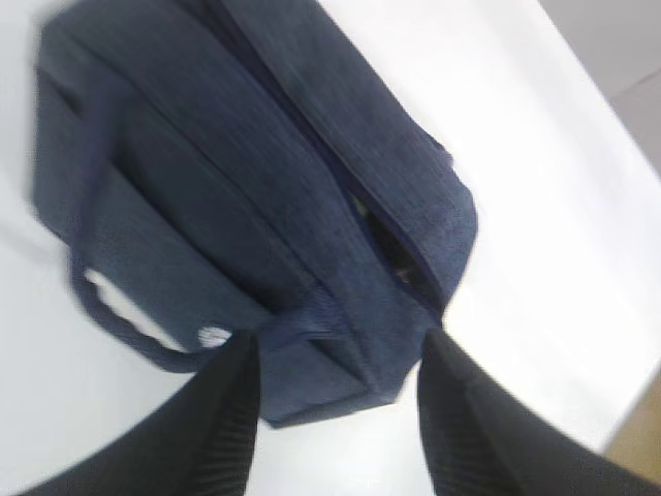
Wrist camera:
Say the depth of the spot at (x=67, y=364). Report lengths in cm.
Around 33.9 centimetres.
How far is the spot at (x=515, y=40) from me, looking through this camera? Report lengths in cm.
Maybe 63.0 centimetres.
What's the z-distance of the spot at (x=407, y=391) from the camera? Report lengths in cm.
42.0 centimetres.
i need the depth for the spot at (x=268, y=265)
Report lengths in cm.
22.2 centimetres from the camera.
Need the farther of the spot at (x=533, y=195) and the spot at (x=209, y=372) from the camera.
The spot at (x=533, y=195), by depth.
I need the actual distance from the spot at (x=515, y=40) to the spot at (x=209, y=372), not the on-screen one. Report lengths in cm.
Looks like 64.4 centimetres.
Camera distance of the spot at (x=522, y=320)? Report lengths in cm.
Close to 48.5 centimetres.
